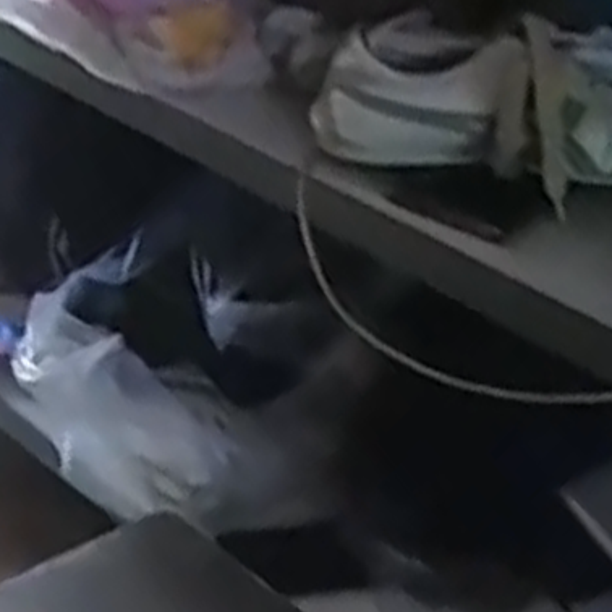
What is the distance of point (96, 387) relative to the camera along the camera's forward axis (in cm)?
100.7

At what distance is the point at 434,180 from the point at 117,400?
0.374m

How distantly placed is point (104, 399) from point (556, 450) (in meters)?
0.363

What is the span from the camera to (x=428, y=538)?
3.278 feet

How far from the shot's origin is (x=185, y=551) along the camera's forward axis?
3.011ft

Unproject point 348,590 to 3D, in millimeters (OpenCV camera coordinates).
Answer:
(34, 224, 967)

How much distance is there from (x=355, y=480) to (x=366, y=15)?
16.46 inches

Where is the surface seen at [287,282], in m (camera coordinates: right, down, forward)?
(-0.017, -0.020, 1.116)

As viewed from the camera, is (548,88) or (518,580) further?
(518,580)

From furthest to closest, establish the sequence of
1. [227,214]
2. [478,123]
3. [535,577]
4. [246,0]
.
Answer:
[227,214] → [535,577] → [246,0] → [478,123]

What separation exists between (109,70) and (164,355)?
0.309 m

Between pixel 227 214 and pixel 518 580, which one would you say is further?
pixel 227 214

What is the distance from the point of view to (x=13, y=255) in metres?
1.255

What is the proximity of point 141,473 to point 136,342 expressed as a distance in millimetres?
117

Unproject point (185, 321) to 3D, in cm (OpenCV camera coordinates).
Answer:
(-10.7, 1.4, 110.3)

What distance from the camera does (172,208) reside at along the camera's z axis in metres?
1.102

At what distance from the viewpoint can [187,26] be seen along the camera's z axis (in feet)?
2.789

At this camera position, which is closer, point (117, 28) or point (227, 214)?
point (117, 28)

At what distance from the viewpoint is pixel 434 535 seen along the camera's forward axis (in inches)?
39.30

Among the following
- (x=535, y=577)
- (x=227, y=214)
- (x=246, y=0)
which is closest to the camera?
(x=246, y=0)

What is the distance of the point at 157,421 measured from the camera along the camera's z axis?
105.3 cm

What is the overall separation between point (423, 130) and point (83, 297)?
1.433 feet

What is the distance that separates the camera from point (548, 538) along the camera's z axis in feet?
3.118
